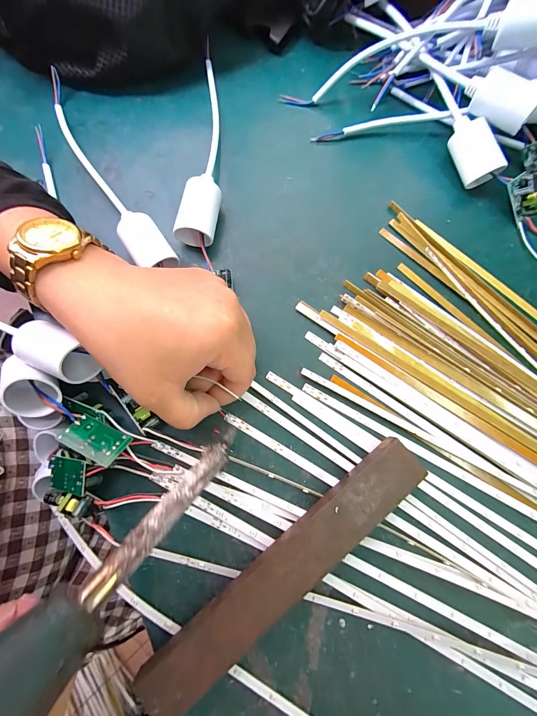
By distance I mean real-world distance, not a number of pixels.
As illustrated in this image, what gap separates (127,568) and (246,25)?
43.1 centimetres

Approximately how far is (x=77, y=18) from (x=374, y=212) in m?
0.27

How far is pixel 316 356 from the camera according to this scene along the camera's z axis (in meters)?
0.22

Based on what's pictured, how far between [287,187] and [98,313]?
193 mm

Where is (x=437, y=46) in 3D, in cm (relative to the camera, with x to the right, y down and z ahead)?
(14.5, -26.7, 25.1)

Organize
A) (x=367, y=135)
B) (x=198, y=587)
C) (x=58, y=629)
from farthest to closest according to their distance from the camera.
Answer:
(x=367, y=135) > (x=198, y=587) > (x=58, y=629)

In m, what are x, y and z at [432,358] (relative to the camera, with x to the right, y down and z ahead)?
(0.121, 0.000, 0.216)

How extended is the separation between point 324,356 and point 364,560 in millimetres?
138

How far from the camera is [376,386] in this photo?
0.21 m

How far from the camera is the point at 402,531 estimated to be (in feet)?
0.63

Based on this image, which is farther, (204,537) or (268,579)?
(204,537)

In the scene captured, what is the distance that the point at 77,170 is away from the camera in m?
0.24

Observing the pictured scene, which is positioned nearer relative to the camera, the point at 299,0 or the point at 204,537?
the point at 204,537

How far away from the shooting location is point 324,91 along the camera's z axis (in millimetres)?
262

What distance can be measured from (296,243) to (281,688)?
0.987 feet

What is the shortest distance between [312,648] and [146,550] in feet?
0.44

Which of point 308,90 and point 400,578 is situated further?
point 308,90

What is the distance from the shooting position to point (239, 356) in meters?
0.16

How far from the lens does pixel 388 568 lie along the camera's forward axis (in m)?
0.19

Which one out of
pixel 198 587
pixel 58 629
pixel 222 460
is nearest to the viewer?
pixel 58 629

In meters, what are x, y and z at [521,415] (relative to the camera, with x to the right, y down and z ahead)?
(0.179, 0.041, 0.207)

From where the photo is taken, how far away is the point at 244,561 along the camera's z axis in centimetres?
19.0

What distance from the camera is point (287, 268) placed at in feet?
0.77
